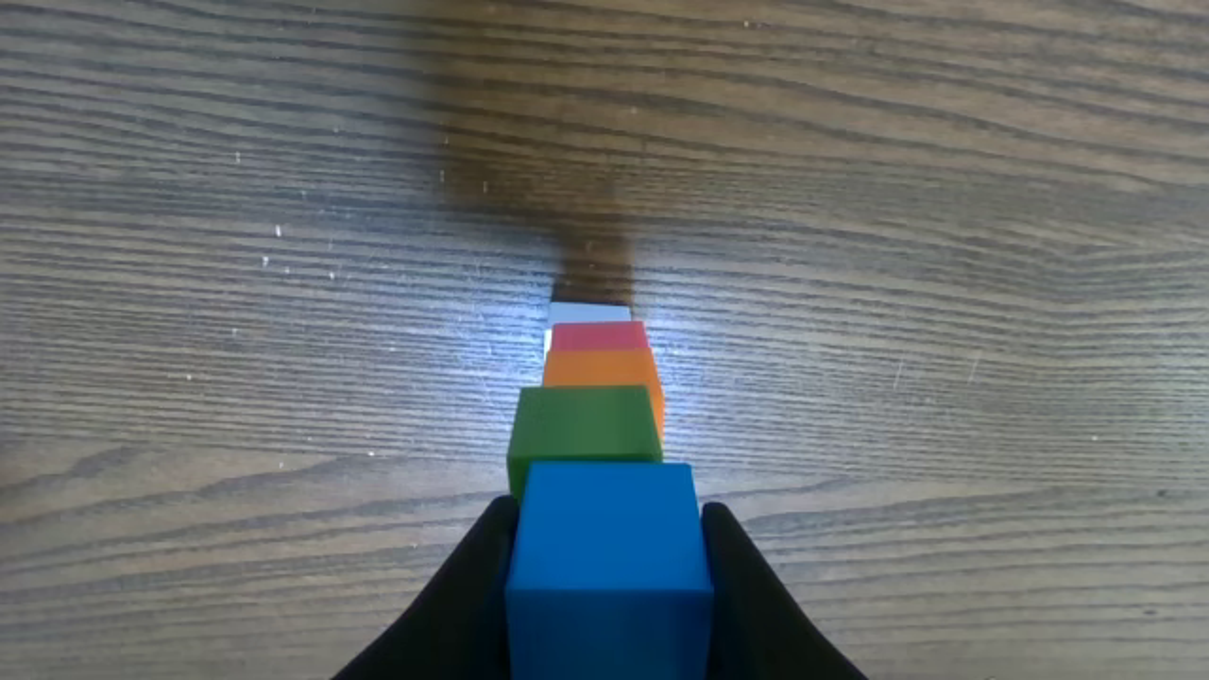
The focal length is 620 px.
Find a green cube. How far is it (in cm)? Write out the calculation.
Location: (580, 424)
Opposite edges: (511, 445), (652, 410)
Size in the image = sqrt((652 - 511)^2 + (445 - 410)^2) = 145 px
True size ≈ 2.5 cm
Distance = focal length * true size / size in the image = 620 * 2.5 / 145 = 10.7 cm
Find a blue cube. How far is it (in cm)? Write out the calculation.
Location: (611, 586)
Opposite edges: (510, 571), (707, 571)
Size in the image = 707 - 510 = 197 px
True size ≈ 2.4 cm
Distance = focal length * true size / size in the image = 620 * 2.4 / 197 = 7.6 cm
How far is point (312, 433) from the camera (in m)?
0.214
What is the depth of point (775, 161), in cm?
18.5
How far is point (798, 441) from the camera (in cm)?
22.0
